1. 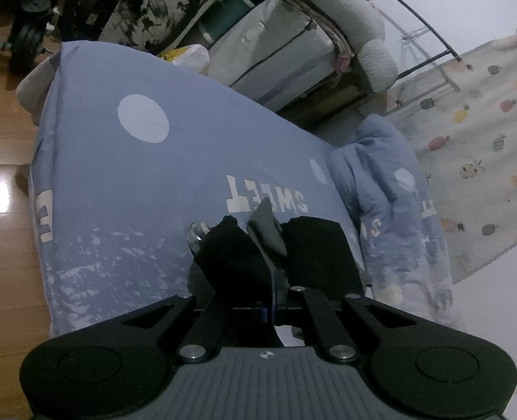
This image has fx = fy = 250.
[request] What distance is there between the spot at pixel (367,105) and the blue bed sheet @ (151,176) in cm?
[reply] approximately 128.8 centimetres
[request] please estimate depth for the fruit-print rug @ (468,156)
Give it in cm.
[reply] approximately 93.3 centimetres
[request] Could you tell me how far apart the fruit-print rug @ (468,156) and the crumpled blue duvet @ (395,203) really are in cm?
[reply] approximately 71.7 centimetres
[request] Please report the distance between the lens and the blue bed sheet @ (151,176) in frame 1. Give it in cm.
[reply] approximately 29.1 centimetres
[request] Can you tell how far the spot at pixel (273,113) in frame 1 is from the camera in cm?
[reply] approximately 71.2 centimetres
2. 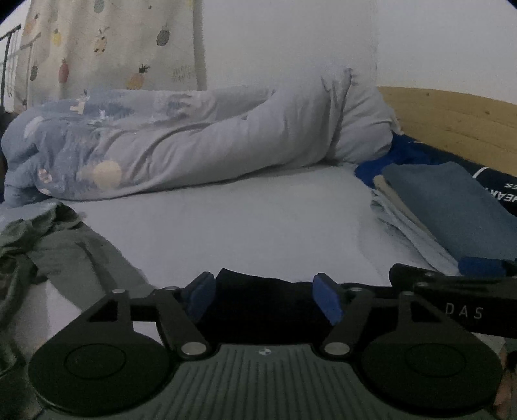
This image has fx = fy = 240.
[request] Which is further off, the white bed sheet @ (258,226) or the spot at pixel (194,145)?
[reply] the spot at pixel (194,145)
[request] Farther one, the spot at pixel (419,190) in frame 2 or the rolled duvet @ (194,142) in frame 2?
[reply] the rolled duvet @ (194,142) in frame 2
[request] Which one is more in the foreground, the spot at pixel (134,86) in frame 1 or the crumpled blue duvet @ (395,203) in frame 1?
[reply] the spot at pixel (134,86) in frame 1
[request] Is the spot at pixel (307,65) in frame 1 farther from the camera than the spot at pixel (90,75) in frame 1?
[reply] yes
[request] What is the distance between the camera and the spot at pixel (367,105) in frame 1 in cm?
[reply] approximately 121.5 centimetres
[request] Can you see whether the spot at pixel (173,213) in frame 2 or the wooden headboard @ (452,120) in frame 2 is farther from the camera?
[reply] the wooden headboard @ (452,120) in frame 2
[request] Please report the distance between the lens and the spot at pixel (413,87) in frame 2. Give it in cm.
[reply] approximately 92.4 centimetres
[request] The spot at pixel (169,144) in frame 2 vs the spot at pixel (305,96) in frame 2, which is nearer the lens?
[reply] the spot at pixel (169,144) in frame 2
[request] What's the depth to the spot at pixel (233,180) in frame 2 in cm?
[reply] approximately 60.9 centimetres
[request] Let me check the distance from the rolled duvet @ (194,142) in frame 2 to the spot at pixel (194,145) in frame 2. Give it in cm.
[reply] approximately 0.8 centimetres
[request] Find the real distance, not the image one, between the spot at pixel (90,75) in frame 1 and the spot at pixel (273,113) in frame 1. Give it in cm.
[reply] approximately 53.8 centimetres
